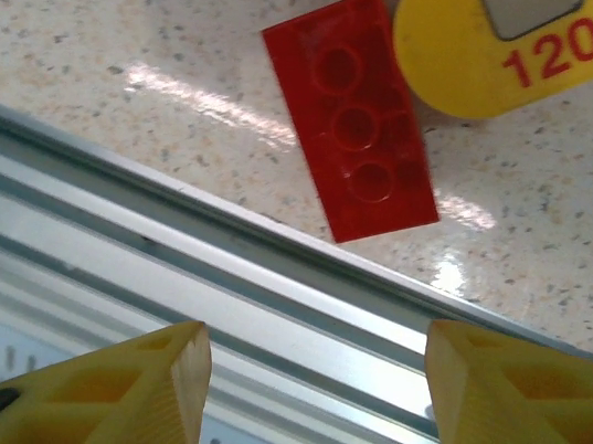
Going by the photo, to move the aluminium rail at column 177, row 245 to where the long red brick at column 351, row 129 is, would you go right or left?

right

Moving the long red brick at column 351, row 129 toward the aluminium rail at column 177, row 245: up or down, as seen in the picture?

down

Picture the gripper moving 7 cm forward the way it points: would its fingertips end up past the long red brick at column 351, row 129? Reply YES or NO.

YES

